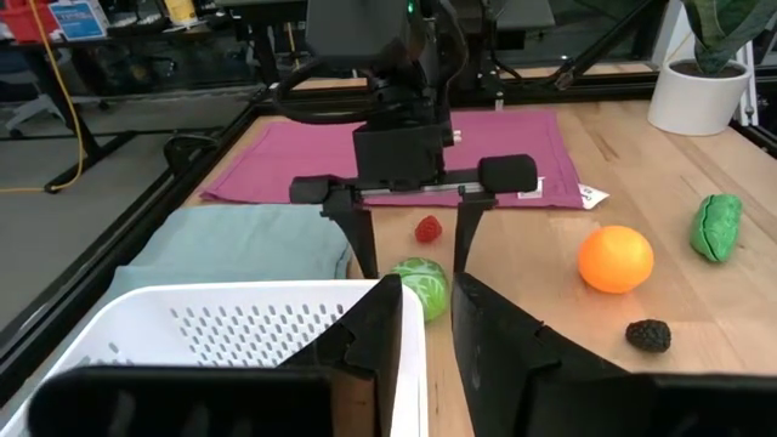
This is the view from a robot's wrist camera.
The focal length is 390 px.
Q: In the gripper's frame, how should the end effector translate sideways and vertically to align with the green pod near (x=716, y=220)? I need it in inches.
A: right 10.9 and down 2.4
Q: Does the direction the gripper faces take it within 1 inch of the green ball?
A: no
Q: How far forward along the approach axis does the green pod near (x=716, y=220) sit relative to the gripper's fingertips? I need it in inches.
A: 9.0
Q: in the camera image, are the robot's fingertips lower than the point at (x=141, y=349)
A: no
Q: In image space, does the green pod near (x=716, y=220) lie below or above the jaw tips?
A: above
